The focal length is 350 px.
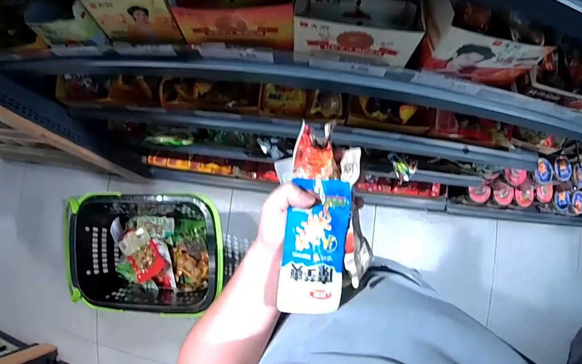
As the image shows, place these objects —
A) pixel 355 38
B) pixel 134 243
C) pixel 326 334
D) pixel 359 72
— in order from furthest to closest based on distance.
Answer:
pixel 134 243 → pixel 359 72 → pixel 355 38 → pixel 326 334

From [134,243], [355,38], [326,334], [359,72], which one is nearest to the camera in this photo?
[326,334]

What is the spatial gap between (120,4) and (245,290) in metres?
0.390

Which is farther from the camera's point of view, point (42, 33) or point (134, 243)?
point (134, 243)

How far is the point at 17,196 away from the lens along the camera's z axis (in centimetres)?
124.0

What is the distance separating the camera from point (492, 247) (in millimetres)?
1307

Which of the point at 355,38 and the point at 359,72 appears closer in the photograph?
the point at 355,38

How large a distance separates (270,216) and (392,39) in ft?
0.815

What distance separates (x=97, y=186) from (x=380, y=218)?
1234 mm

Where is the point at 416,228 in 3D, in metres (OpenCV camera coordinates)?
(0.517, 0.195, 1.367)

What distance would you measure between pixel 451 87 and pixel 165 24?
395 millimetres

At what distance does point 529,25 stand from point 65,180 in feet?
5.305

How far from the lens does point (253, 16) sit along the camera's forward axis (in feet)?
1.252

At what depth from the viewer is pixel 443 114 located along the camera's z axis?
0.633 metres

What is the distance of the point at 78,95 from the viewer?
711 millimetres

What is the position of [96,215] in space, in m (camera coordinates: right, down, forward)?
(-0.658, 0.111, 1.030)

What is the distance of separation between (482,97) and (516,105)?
0.068m

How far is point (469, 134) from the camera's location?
621 mm

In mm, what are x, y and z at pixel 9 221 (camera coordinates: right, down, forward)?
(-1380, 192, 1257)

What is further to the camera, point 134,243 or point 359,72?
point 134,243

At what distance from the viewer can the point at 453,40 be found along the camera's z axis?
33.9cm

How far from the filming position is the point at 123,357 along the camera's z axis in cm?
125.8

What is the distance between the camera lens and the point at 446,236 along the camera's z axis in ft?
4.445
